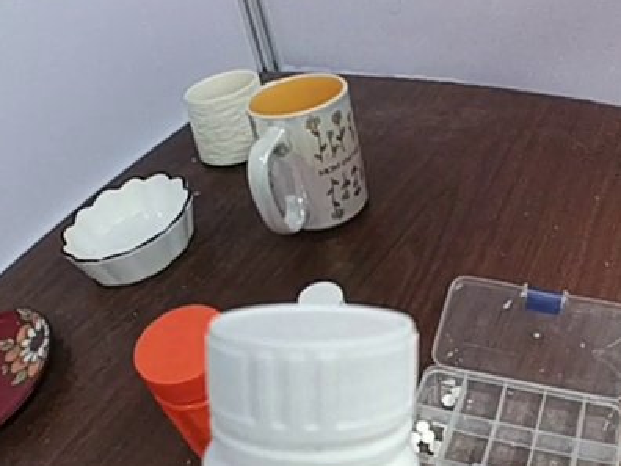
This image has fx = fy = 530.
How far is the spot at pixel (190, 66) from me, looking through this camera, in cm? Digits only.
77.8

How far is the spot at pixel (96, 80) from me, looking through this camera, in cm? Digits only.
64.8

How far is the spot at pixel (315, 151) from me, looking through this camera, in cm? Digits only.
42.2

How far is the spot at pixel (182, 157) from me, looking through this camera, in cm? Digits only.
66.1

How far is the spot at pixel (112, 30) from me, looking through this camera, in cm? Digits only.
65.1

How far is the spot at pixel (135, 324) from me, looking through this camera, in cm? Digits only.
43.1

